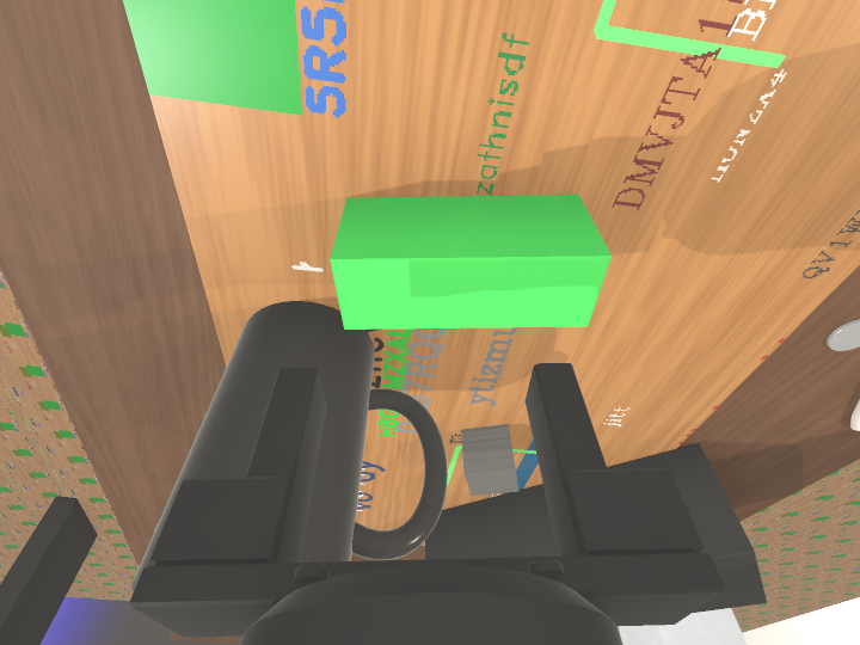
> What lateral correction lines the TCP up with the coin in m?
Right 0.211m.
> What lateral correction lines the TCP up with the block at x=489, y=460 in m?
Right 0.037m.
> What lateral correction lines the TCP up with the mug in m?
Left 0.032m.
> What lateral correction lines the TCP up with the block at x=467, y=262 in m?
Right 0.014m.
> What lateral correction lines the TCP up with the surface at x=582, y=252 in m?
Right 0.050m.
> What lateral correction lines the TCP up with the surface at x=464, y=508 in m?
Right 0.030m.
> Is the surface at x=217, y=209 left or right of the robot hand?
Left.
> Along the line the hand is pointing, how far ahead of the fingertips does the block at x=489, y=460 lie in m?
0.058m.
